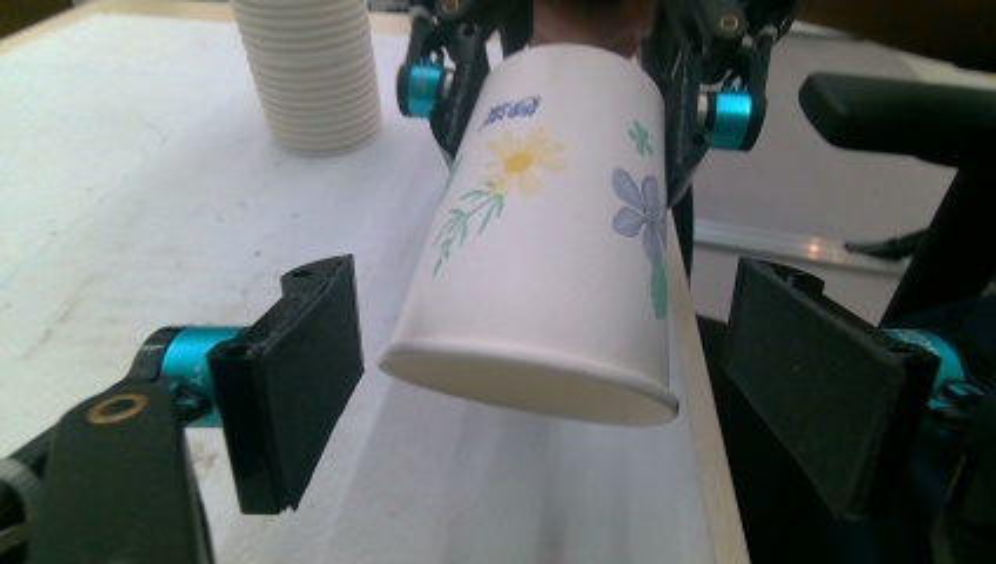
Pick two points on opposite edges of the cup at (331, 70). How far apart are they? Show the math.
True size: about 6.8 cm
Edge pixels: (255, 82), (373, 64)
Size in the image = sqrt((373 - 255)^2 + (82 - 64)^2) = 119 px
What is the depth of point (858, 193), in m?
1.335
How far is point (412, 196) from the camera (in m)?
0.287
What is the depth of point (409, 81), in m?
0.144
